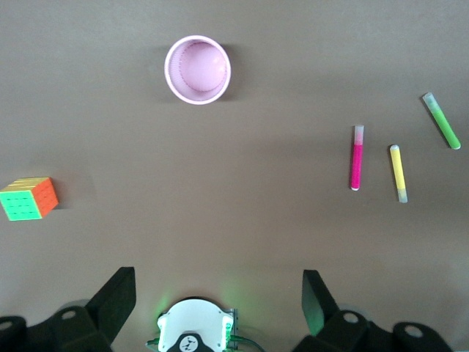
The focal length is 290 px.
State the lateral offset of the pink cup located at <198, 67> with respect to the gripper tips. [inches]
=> 2.1 inches left
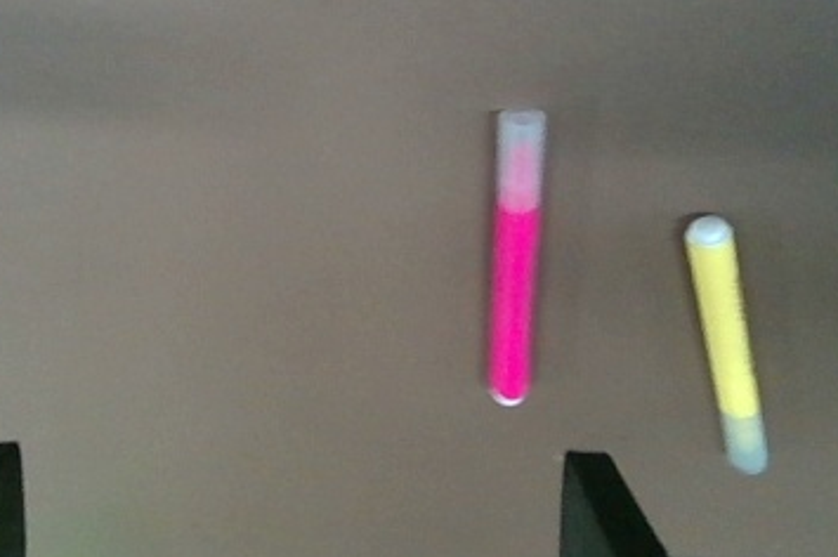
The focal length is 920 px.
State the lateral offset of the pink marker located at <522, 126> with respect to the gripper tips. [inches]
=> 2.8 inches right
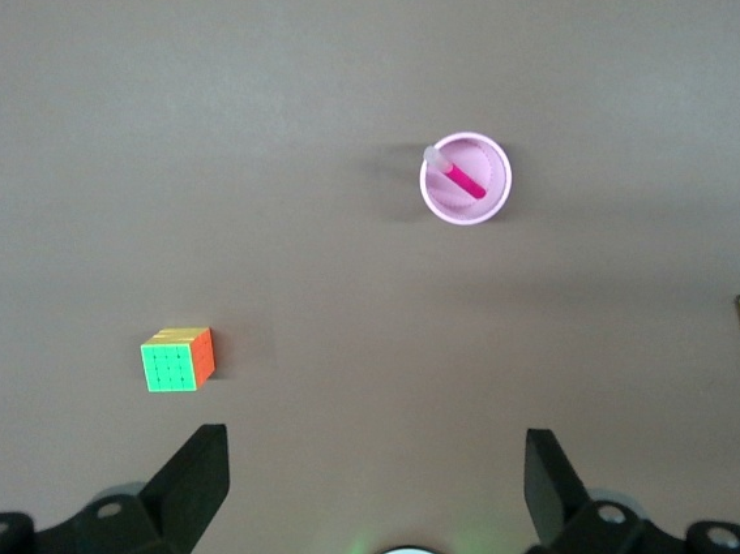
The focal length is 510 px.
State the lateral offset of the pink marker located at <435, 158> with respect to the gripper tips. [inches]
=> 1.4 inches right
